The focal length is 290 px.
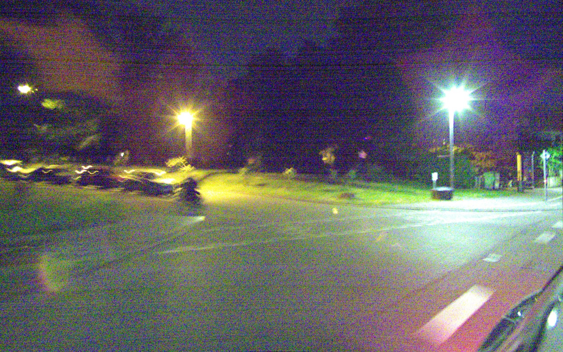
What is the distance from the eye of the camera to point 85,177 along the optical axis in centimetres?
1992

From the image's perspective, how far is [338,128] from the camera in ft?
94.7

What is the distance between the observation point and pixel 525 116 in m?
50.0

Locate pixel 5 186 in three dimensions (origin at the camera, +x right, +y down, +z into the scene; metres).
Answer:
(-15.49, 0.76, 16.55)

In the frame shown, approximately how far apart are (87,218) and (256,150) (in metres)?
23.7

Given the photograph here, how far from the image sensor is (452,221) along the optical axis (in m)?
9.20

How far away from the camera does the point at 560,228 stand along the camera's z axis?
8147mm

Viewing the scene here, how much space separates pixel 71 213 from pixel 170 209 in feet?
10.0

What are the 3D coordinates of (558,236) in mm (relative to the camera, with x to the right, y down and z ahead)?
(6871, 1501, 7128)

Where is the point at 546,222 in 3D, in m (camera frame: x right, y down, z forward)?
(8.44, 1.50, 9.15)

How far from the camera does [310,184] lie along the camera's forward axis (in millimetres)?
22614

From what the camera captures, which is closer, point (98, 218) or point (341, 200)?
point (98, 218)

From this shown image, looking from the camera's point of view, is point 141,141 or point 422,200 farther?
point 141,141

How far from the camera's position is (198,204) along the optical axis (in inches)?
518

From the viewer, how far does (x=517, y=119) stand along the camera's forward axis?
5092 centimetres

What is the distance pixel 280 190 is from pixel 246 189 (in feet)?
10.7

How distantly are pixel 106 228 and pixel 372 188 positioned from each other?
17659 millimetres

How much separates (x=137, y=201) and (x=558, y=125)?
63955 mm

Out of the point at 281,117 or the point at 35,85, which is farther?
the point at 281,117

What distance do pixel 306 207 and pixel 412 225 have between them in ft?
16.7

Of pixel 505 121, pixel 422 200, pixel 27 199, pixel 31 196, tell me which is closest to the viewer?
pixel 27 199

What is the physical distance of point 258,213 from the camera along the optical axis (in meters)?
10.5

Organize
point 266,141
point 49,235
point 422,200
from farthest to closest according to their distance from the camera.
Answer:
point 266,141 > point 422,200 > point 49,235
